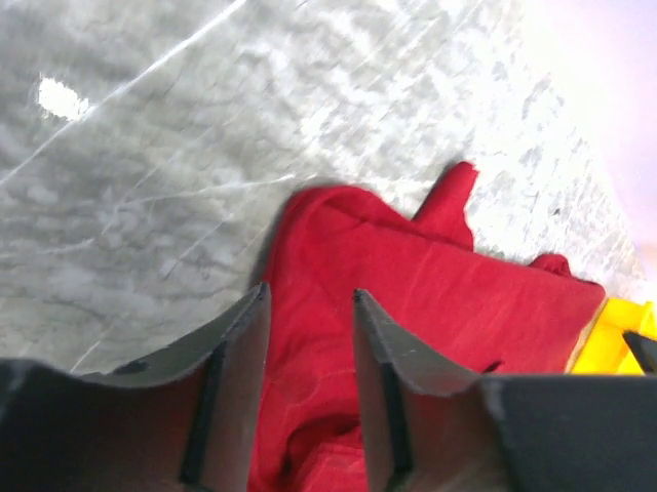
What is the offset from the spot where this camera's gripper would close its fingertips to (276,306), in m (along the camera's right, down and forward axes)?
(-0.023, 0.016, 0.081)

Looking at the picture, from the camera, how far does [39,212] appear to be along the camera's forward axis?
0.160m

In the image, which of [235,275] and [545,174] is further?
[545,174]

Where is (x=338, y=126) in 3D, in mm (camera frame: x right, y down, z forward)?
(7, -72, 236)

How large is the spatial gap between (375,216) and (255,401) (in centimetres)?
17.1

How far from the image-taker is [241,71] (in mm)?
191

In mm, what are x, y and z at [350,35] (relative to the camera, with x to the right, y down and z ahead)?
(13, -119, 222)

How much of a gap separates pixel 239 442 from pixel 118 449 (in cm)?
5.6

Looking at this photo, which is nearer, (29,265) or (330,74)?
(29,265)

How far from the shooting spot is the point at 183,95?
0.179 metres

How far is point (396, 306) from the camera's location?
0.307m

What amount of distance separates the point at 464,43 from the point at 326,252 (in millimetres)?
178

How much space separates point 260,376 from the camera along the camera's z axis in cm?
12.7

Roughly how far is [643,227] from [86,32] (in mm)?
762

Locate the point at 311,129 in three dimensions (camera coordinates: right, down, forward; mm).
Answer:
(-9, -67, 225)

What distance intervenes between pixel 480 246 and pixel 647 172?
0.904ft

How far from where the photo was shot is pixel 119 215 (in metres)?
0.178

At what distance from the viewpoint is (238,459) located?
99 millimetres

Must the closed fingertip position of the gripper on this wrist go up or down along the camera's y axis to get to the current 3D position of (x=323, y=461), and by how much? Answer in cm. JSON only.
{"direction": "down", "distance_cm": 13.3}

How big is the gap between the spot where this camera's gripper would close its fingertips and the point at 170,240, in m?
0.087

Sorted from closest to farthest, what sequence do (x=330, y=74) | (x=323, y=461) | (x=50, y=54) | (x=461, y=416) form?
(x=461, y=416) → (x=50, y=54) → (x=330, y=74) → (x=323, y=461)

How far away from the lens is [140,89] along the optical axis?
0.168m

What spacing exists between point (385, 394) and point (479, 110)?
30.1 cm

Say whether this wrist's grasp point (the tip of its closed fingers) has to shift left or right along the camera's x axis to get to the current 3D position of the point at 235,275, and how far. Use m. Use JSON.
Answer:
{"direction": "left", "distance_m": 0.045}

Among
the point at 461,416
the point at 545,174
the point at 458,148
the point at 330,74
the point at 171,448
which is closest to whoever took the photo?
the point at 461,416

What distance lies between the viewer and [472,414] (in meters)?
0.037

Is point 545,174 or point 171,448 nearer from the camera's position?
point 171,448
